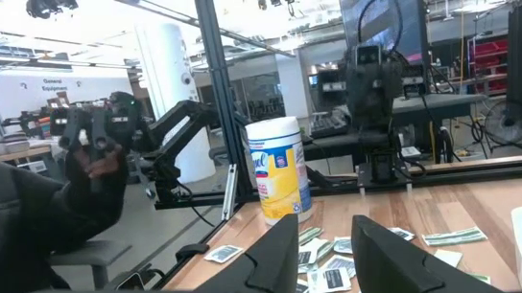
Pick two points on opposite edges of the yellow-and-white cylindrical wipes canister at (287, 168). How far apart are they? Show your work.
True span ≈ 9.5 cm
Opposite edges: (255, 174), (305, 165)
Span in the image = √((305 - 255)² + (174 - 165)²) = 51 px
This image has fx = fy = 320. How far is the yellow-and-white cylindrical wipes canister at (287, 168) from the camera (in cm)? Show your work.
Distance from the camera = focal length · true span / span in the image = 320 · 9.5 / 51 = 59.6 cm
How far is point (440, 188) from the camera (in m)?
0.67
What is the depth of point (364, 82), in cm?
52.6
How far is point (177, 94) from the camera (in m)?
3.56
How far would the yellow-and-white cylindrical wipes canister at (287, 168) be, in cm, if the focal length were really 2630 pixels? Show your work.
Distance from the camera = focal length · true span / span in the image = 2630 · 9.5 / 51 = 489.9 cm
